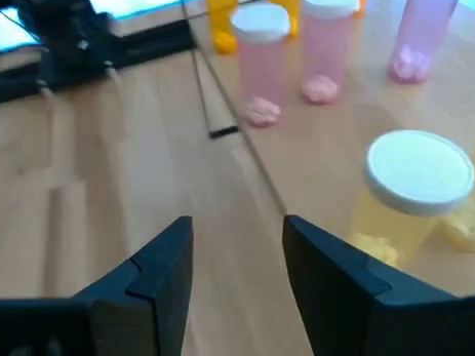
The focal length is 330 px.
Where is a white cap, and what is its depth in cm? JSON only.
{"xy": [261, 18], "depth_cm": 15.4}
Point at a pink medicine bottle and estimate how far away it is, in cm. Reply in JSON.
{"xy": [329, 3], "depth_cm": 15.4}
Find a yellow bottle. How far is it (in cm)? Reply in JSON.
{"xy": [224, 42], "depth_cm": 24.6}
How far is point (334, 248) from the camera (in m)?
0.08
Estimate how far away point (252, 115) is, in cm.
19.5
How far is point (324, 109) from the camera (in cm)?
19.9
